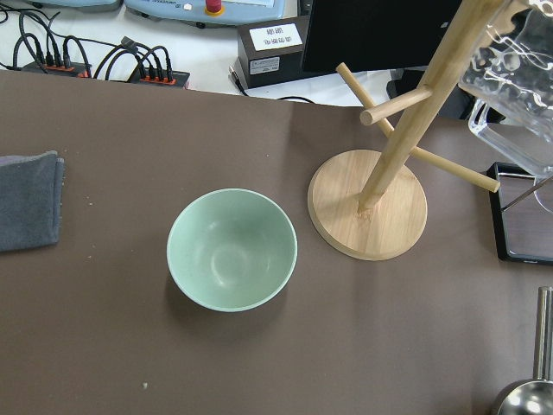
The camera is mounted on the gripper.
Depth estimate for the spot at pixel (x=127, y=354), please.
roughly 41.6 cm

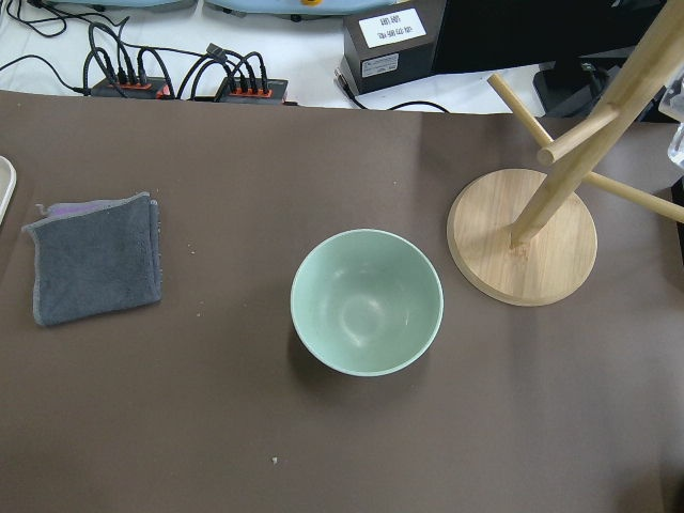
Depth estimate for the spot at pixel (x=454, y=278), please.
roughly 49.8 cm

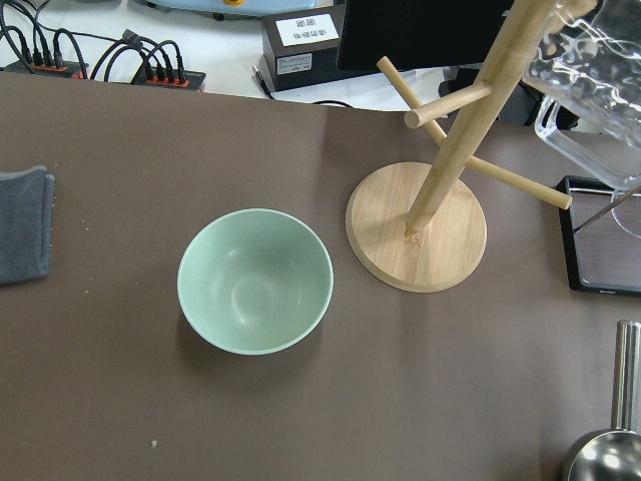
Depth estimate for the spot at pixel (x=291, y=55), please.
roughly 63.6 cm

